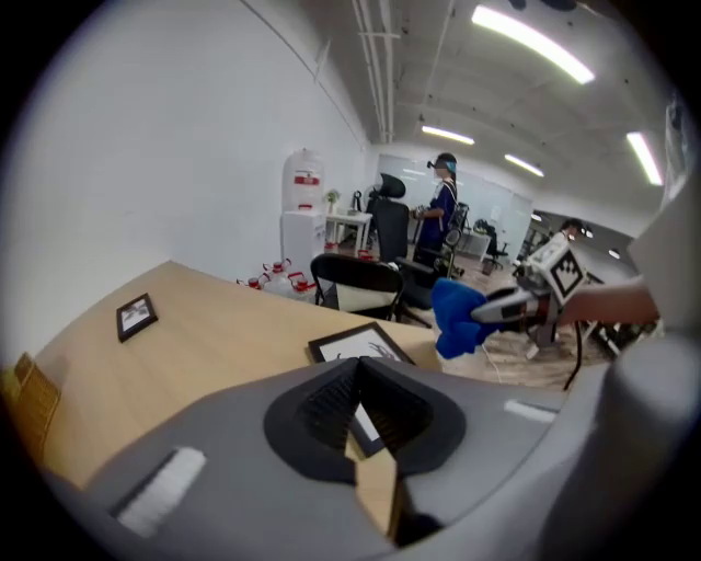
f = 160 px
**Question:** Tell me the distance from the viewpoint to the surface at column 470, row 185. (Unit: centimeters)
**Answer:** 367.2 cm from the camera.

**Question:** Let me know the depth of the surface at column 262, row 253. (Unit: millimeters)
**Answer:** Somewhere near 1128 mm.

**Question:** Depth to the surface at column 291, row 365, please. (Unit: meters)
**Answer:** About 0.248 m.

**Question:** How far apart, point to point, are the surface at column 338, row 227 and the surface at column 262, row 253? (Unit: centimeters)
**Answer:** Close to 194.6 cm.

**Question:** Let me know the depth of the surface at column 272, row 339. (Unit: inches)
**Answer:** That's 11.4 in.

